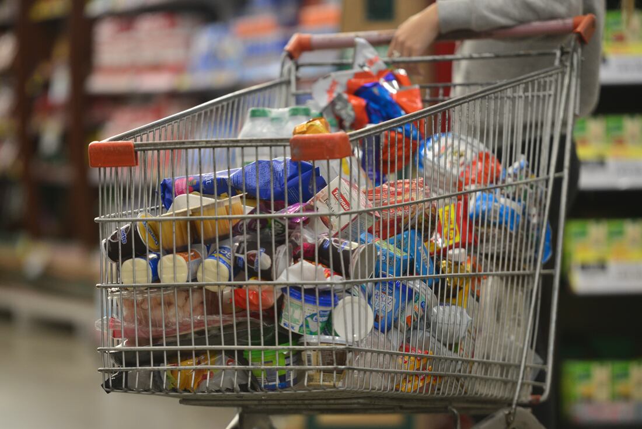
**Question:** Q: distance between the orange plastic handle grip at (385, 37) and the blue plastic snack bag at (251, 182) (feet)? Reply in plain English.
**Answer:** I get 2.3 ft.

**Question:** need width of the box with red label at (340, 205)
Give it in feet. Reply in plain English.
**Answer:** Close to 0.3 ft.

